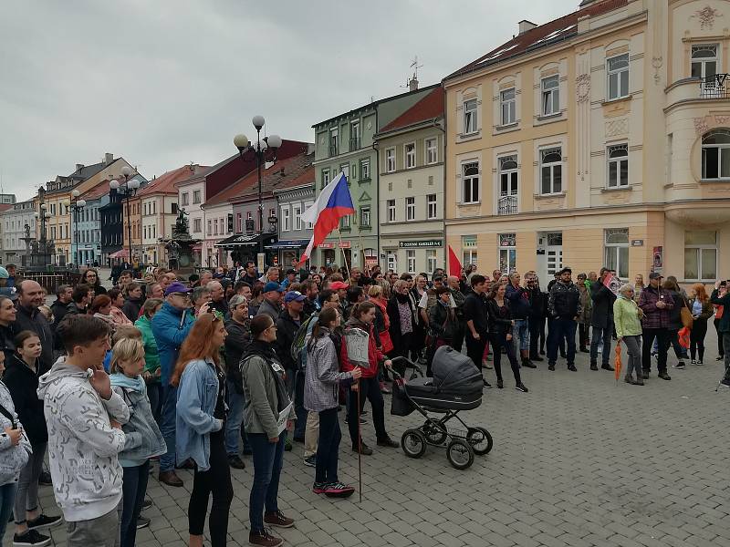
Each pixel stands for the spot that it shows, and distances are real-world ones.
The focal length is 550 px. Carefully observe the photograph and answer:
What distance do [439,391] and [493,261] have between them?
2312 cm

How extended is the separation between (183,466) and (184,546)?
6.01 feet

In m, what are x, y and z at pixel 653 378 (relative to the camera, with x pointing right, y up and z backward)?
(5.54, -2.02, -10.59)

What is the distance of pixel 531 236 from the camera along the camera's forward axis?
26.7 metres

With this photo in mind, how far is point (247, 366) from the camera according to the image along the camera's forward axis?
14.7ft

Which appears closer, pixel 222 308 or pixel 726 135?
pixel 222 308

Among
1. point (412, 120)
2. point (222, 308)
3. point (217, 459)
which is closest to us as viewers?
point (217, 459)

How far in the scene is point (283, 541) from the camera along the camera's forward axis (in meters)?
4.56

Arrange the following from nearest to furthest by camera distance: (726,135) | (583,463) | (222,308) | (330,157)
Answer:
(583,463) < (222,308) < (726,135) < (330,157)

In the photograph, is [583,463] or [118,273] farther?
[118,273]

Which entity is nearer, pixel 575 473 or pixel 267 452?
pixel 267 452

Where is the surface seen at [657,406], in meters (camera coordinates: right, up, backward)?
(4.57, -2.08, -8.64)

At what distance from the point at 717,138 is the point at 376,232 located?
20005 mm

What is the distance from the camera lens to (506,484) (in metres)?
5.73

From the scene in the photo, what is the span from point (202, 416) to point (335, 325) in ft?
6.84

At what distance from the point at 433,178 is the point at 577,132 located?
9.08 m

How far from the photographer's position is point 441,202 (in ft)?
104

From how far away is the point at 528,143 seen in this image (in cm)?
2681

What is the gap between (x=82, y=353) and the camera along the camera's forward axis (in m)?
3.01

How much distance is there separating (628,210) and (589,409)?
1679cm

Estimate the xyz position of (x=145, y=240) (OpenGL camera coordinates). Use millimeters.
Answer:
(-26909, 4084, -67750)

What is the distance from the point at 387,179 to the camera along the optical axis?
35.3 metres

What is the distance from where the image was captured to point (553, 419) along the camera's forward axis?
800 centimetres
